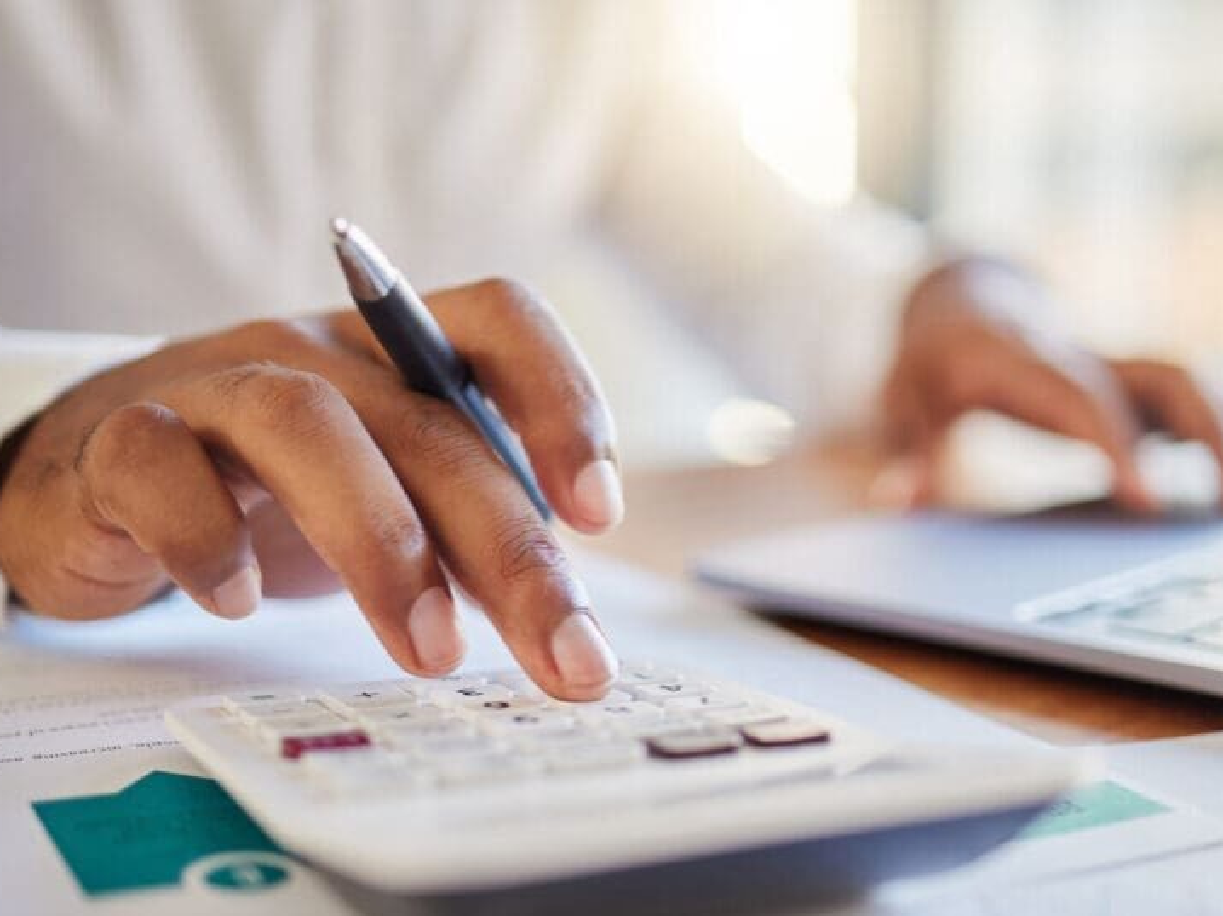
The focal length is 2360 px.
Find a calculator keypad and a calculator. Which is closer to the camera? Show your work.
Calculator keypad: at (505, 731), depth ≈ 45.4 cm
Calculator: at (595, 797), depth ≈ 41.0 cm
Comparison: 41.0 < 45.4
Answer: calculator
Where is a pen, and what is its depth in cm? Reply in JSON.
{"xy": [424, 346], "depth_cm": 57.4}
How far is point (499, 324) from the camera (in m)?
0.598
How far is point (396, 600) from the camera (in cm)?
50.7
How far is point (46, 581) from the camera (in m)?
0.608
